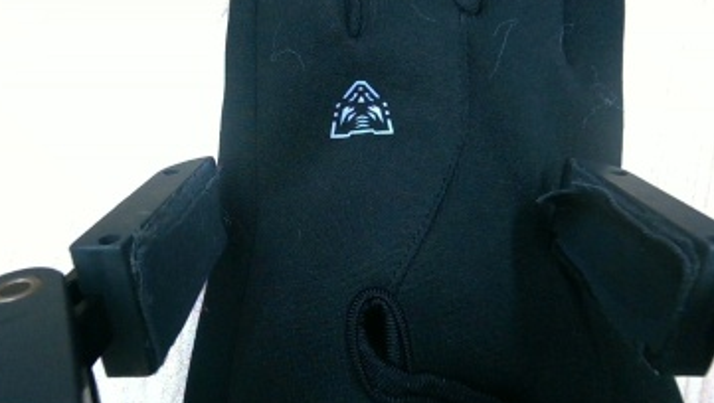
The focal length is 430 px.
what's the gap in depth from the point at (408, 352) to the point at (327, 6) approx. 22mm
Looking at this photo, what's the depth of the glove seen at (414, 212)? approx. 96mm
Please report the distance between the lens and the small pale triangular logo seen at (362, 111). approx. 103mm
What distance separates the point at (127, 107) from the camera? approx. 119mm
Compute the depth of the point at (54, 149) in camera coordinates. approx. 114mm
